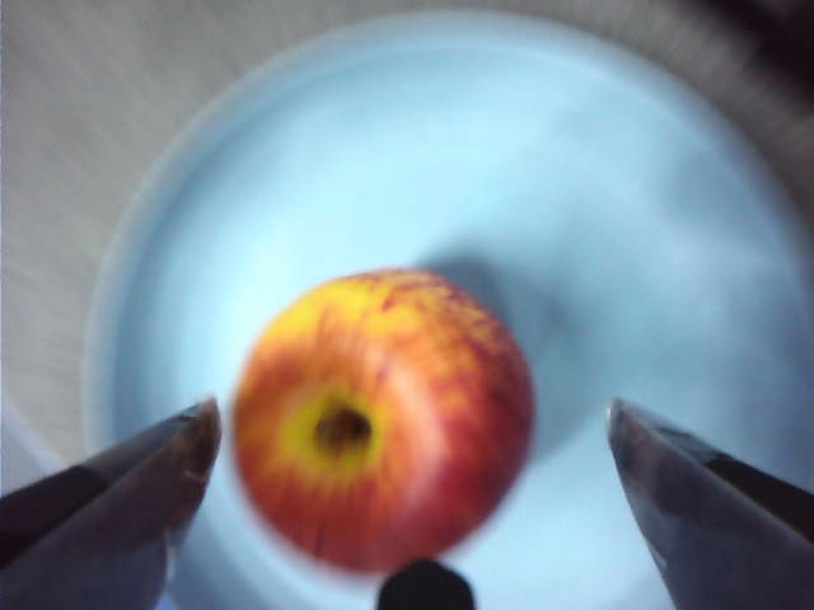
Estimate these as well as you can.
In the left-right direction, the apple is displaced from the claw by 0.006 m left.
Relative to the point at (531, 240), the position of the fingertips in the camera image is lower.
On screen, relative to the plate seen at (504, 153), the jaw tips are lower.
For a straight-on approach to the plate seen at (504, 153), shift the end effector 0.025 m right and 0.053 m up.
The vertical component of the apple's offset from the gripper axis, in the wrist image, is 0.015 m up.
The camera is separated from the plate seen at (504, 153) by 0.166 m.
